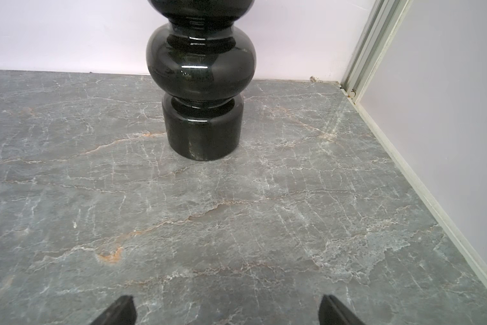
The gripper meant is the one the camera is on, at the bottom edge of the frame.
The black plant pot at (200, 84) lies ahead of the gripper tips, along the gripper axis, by 13.5 cm.
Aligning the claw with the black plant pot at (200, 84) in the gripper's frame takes 2.3 cm left and 7.9 cm up.
